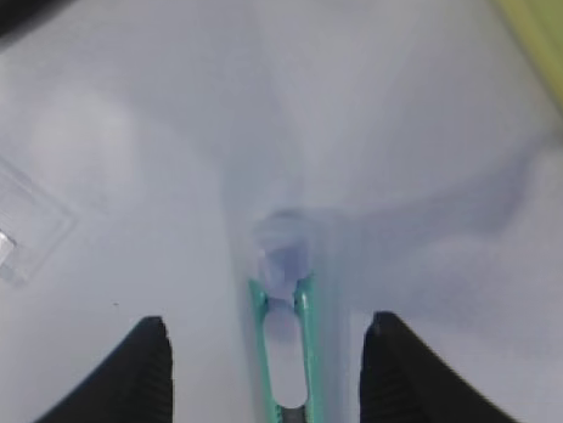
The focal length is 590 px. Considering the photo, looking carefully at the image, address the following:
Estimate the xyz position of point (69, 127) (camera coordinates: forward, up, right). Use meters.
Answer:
(0.143, 0.020, -0.051)

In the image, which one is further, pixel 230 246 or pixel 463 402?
pixel 230 246

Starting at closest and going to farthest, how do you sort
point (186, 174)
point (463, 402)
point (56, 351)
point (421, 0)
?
point (463, 402) → point (421, 0) → point (186, 174) → point (56, 351)

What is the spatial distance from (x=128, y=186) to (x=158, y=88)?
1.04 inches

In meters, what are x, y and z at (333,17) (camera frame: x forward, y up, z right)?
(0.127, 0.041, 0.011)

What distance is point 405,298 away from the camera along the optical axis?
0.15m

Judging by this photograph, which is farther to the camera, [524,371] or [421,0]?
[524,371]

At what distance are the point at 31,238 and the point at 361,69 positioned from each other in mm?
95

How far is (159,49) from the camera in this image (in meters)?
0.13

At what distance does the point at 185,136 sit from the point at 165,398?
0.06 meters

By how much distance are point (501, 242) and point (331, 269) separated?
0.04 meters

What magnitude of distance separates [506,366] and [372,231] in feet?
0.16

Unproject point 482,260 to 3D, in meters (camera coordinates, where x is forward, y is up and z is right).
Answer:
(0.143, -0.012, 0.047)

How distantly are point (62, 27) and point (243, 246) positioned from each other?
66mm

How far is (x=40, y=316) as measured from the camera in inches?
6.50

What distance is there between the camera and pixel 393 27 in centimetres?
12.6

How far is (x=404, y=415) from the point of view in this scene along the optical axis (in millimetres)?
90

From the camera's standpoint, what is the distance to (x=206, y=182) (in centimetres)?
14.4

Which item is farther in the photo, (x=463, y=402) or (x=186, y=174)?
(x=186, y=174)

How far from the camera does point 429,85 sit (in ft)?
0.42

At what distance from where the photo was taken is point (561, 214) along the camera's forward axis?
0.14 meters

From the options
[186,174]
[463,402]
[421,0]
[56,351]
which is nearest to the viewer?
[463,402]

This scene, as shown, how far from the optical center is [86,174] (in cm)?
14.7
